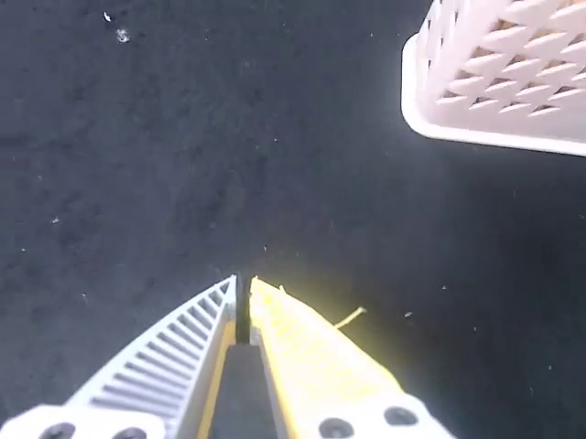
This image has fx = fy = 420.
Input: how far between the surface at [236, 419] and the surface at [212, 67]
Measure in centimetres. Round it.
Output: 19 cm
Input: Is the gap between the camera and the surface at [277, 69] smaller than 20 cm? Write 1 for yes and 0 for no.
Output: 0
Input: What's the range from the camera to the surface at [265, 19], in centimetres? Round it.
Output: 26 cm
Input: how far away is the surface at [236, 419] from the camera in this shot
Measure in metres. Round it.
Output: 0.19 m
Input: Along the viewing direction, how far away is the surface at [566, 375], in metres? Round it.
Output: 0.20 m
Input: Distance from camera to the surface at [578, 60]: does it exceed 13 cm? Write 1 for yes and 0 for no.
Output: 1
